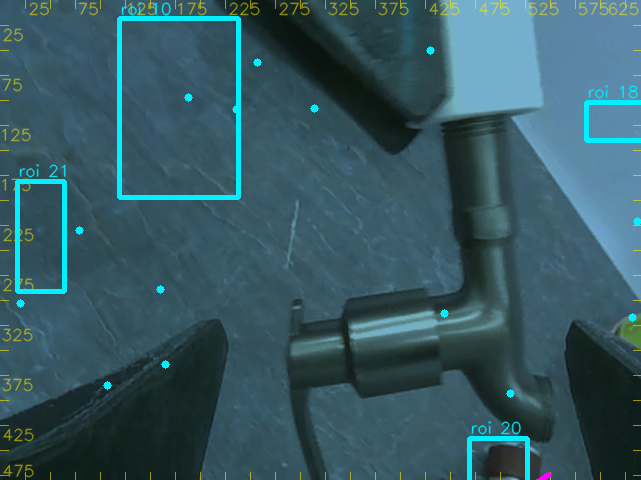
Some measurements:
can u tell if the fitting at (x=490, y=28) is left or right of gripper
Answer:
right
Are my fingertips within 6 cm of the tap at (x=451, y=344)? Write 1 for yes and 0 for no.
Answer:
1
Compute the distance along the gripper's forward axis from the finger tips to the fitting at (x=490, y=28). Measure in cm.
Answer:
6.4 cm
